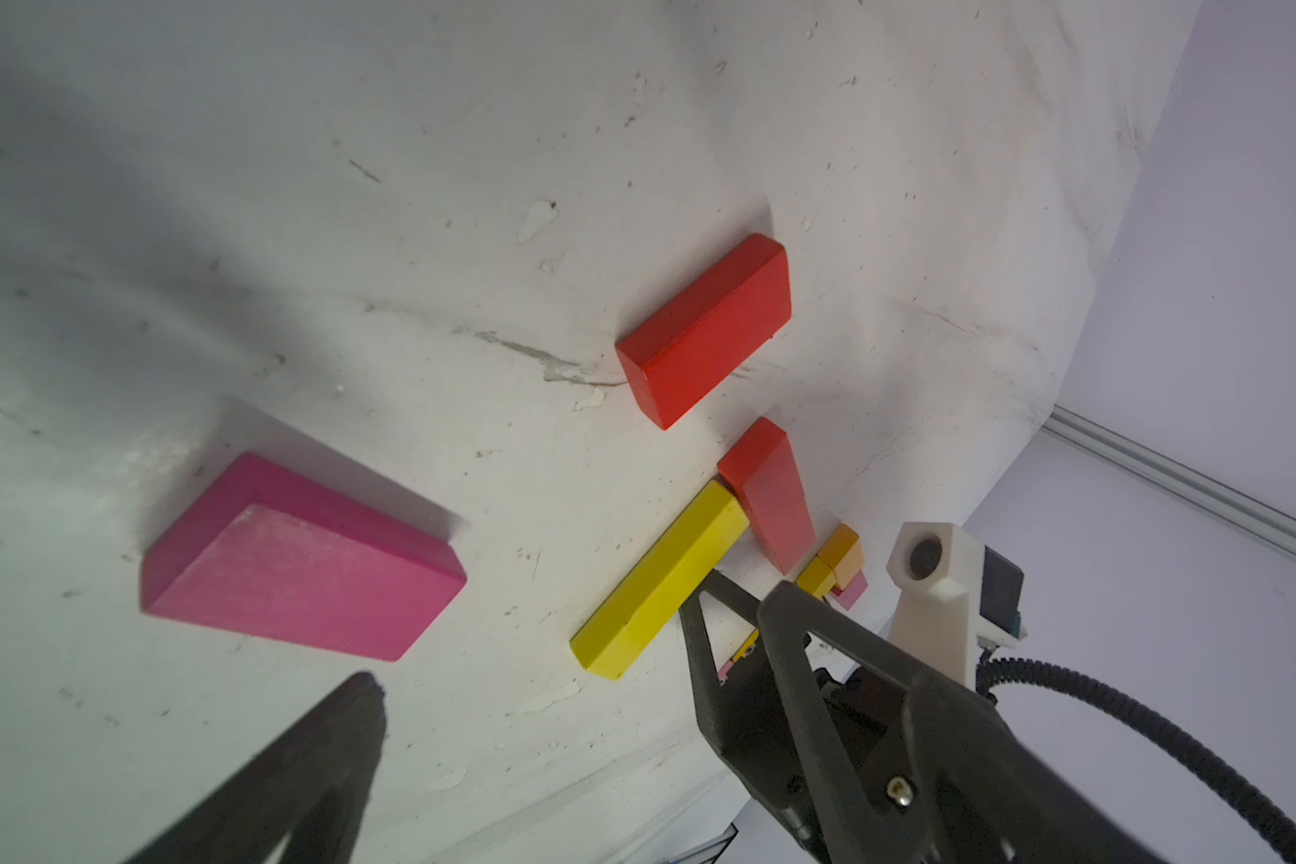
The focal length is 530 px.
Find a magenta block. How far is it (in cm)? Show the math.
Pixel: (286, 562)
Endpoints: (289, 641), (321, 486)
Span in pixels = √((321 − 289)² + (641 − 486)²) = 158 px
True span ≈ 3.3 cm
Depth = focal length × true span ÷ span in pixels = 530 × 3.3 ÷ 158 = 11.1 cm
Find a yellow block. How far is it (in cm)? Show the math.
Pixel: (649, 595)
Endpoints: (586, 668), (734, 498)
Span in pixels = √((734 − 586)² + (668 − 498)²) = 225 px
True span ≈ 8.7 cm
Depth = focal length × true span ÷ span in pixels = 530 × 8.7 ÷ 225 = 20.5 cm
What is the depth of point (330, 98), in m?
0.089
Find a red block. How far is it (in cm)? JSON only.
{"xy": [701, 336], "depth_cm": 15.8}
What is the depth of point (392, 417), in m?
0.123
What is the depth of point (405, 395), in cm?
12.3
